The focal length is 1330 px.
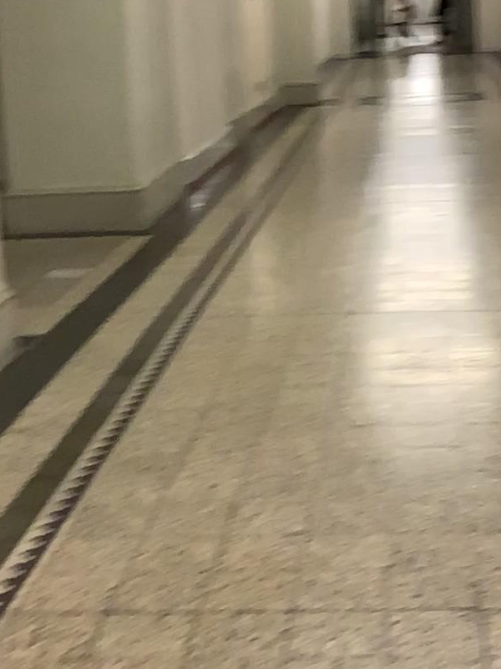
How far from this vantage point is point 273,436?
157 inches

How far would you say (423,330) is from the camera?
4.97m

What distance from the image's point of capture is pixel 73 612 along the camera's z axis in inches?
117

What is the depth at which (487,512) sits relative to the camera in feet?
11.0
